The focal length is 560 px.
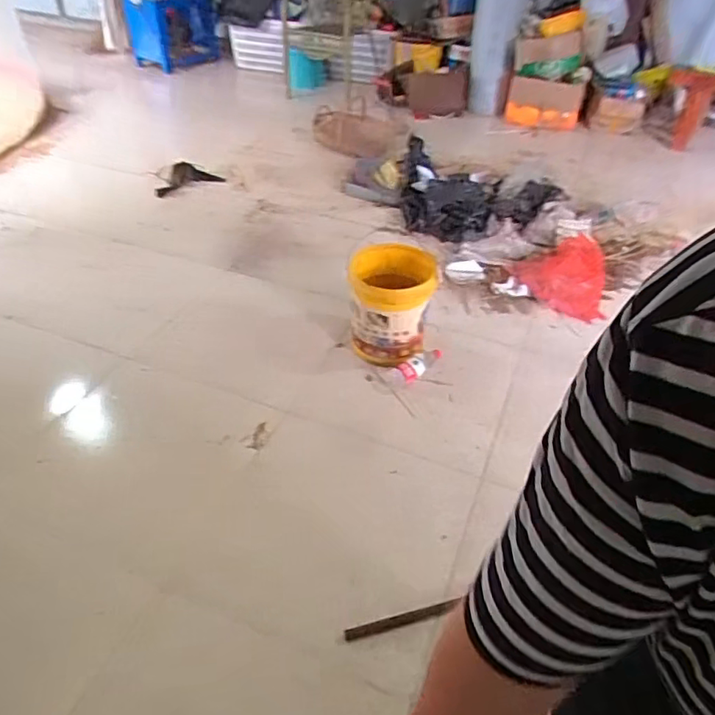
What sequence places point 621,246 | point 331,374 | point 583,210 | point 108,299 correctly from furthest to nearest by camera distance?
point 583,210 → point 621,246 → point 108,299 → point 331,374

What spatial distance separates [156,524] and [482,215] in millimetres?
1828

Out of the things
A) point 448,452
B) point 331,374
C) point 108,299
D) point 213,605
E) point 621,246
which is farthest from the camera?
point 621,246

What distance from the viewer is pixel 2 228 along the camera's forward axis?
82.14 inches

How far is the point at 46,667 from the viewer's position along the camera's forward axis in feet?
3.48

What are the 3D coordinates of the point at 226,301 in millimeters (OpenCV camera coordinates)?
(-442, -191, 1911)

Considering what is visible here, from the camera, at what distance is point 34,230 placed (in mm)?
2101

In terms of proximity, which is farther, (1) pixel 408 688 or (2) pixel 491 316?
(2) pixel 491 316

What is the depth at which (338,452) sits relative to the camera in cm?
149.9

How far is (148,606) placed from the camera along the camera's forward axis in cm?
115.2

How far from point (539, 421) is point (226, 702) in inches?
40.42

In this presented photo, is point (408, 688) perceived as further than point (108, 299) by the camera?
No

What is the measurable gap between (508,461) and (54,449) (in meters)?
1.15

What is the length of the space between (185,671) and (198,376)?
2.648ft

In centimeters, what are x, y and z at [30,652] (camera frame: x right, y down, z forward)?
(-62.7, 56.6, 108.2)

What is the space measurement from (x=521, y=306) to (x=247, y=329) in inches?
37.94

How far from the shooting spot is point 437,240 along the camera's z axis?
2.36 meters

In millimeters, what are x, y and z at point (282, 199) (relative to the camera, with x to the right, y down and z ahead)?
(-337, -712, 2544)

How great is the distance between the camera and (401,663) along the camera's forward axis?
1079mm

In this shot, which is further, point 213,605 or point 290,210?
point 290,210

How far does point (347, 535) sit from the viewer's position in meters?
1.32

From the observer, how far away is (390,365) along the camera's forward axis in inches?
68.75

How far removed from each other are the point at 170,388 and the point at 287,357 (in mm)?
359
